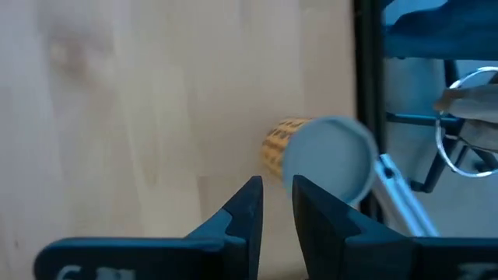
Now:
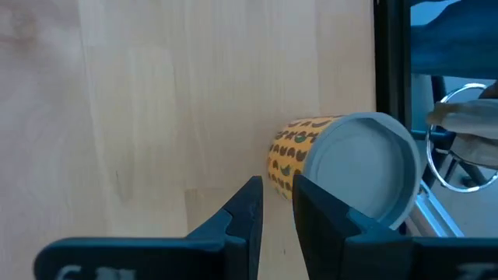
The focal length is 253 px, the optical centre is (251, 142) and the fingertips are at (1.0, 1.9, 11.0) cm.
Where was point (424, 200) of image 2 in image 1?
[394, 183]
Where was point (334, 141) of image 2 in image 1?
[306, 140]
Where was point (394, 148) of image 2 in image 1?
[358, 144]
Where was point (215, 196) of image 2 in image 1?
[221, 182]
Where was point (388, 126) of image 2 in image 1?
[349, 126]
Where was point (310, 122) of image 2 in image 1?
[291, 122]
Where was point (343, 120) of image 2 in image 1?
[313, 122]
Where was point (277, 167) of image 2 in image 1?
[268, 158]
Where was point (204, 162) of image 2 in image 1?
[211, 154]
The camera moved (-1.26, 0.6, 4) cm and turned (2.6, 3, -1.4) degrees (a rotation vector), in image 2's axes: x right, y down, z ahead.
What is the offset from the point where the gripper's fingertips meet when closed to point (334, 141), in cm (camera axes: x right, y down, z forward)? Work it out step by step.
In image 1: (306, 140)
Lens distortion: small
Corrected for the turn = (306, 140) rotated by (-2.6, -3, 1.4) degrees = (292, 153)
Parallax in x = 292 − 334 = -42 px
Pixels from centre = 292 − 251 = 41 px
Depth = (focal length × move right − pixels from centre × move ahead) / parallax = (253 × (-1.26) − 41 × 4) / (-42) = (-318.78 − 164) / (-42) = -482.78 / (-42) = 11.5 cm
Right of the camera = (x − centre x) × depth / focal length = (334 − 251) × 11.5 / 253 = 3.8 cm
Down from the camera = (y − centre y) × depth / focal length = (141 − 142) × 11.5 / 253 = 0.0 cm
Offset = (right, down, depth) − fingertips = (3.8, 0.0, 11.5) − (1.0, 1.9, 11.0) = (2.8, -1.9, 0.5) cm
Would the fingertips close on that exact spot? maybe
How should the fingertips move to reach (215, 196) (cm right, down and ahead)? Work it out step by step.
In image 1: (221, 182)
Lens distortion: small
Corrected for the turn = (221, 182) rotated by (-2.6, -3, 1.4) degrees = (206, 193)
Parallax in x = 206 − 215 = -9 px, too small to triangulate
Estimated depth ≈ 16.6 cm
Right of the camera = (x − centre x) × depth / focal length = (215 − 251) × 16.6 / 253 = -2.4 cm
Down from the camera = (y − centre y) × depth / focal length = (196 − 142) × 16.6 / 253 = 3.5 cm
Offset = (right, down, depth) − fingertips = (-2.4, 3.5, 16.6) − (1.0, 1.9, 11.0) = (-3.4, 1.6, 5.6) cm
Would the fingertips close on that exact spot? no
